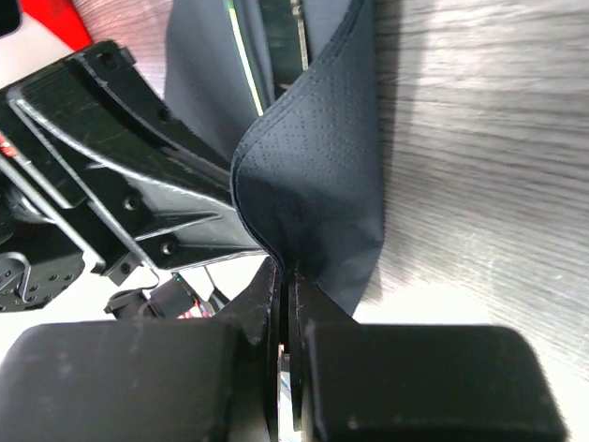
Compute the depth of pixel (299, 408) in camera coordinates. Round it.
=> 0.06 m from the camera.
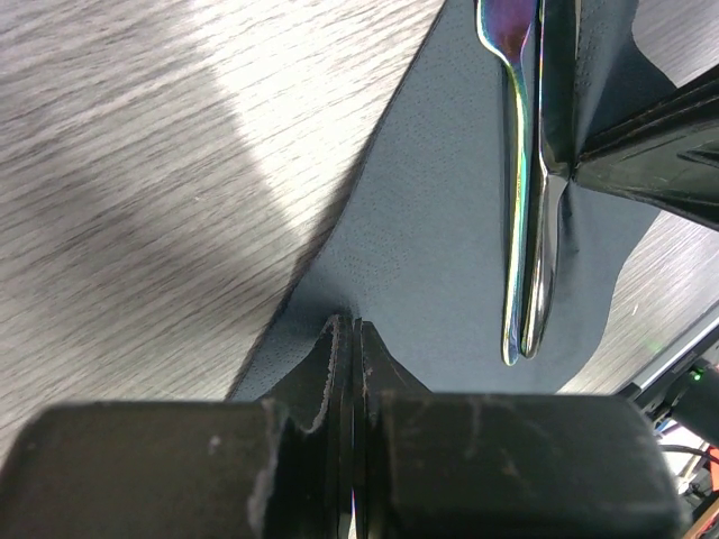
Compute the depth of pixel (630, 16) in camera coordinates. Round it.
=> 0.16 m from the camera.
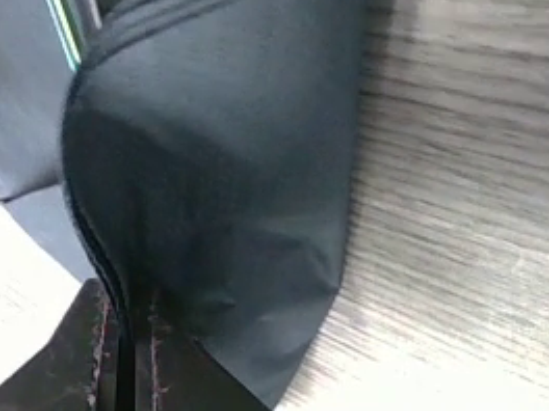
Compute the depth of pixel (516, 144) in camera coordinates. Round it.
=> 0.11 m from the camera.
